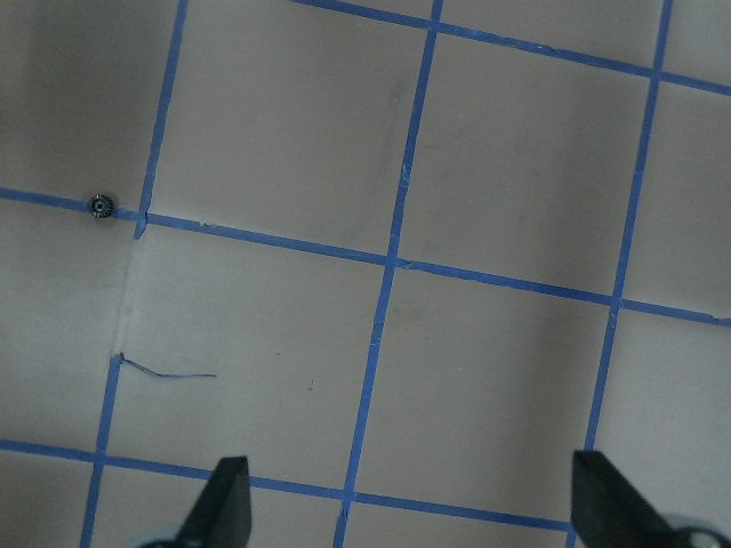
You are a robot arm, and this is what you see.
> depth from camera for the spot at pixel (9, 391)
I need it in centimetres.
51.1
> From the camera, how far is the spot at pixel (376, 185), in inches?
20.9
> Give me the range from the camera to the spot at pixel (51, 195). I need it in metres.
0.510
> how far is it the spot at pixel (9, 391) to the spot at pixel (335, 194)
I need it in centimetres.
36.9
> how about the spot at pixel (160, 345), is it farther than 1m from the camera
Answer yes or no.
No.
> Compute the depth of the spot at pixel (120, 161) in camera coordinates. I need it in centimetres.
51.4
